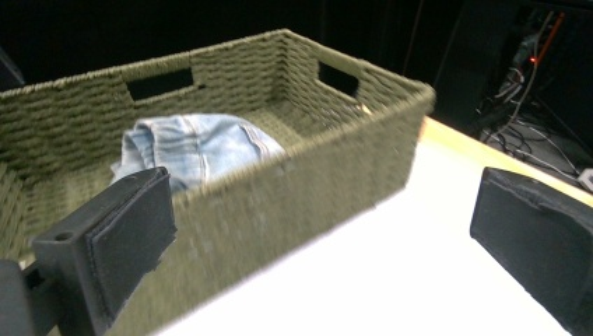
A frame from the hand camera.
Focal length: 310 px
In the real scene, the surface at <477, 81> and the surface at <277, 224> are separated by 1.39 m, point to point.
The camera is separated from the surface at <390, 247> by 0.29 m.
Looking at the surface at <277, 224> and the surface at <427, 213>, what sits nearer the lens is the surface at <277, 224>.
In the comparison between the surface at <477, 81> and the surface at <357, 242>, the closer to the camera is the surface at <357, 242>.
Measured from the camera, the surface at <286, 244> is 0.27 m away.
The range from the camera to the surface at <504, 55> is 1.45 m.
Taking depth into account, the surface at <504, 55> and the surface at <286, 244> are 1.67 m apart.
